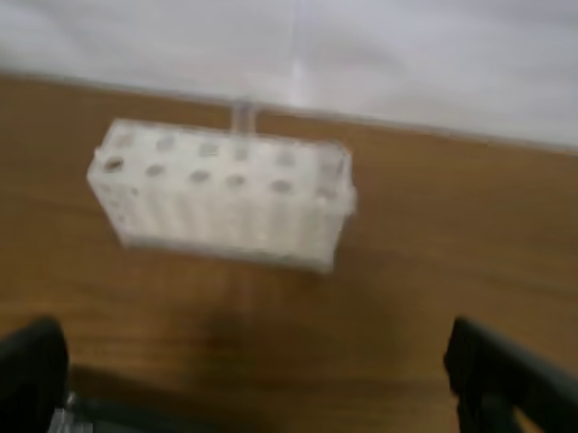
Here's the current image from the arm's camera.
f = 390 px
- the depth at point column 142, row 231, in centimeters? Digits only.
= 31.8
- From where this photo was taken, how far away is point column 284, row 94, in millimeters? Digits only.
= 426
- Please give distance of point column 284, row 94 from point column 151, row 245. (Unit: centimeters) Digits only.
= 21.7
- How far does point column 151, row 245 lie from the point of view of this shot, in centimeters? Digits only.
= 32.9
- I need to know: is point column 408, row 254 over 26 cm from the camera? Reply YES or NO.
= YES
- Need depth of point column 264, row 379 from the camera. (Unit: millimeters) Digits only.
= 279
